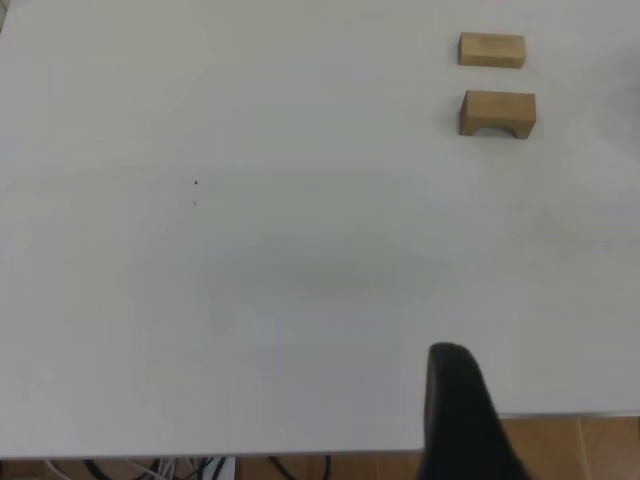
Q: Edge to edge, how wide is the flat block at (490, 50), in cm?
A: about 2.9 centimeters
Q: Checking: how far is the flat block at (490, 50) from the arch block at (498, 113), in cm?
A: about 8.2 centimeters
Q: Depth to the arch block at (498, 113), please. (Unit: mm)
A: about 529 millimeters
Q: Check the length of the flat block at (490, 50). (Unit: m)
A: about 0.061 meters
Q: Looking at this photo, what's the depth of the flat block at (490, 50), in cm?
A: about 57.5 centimeters
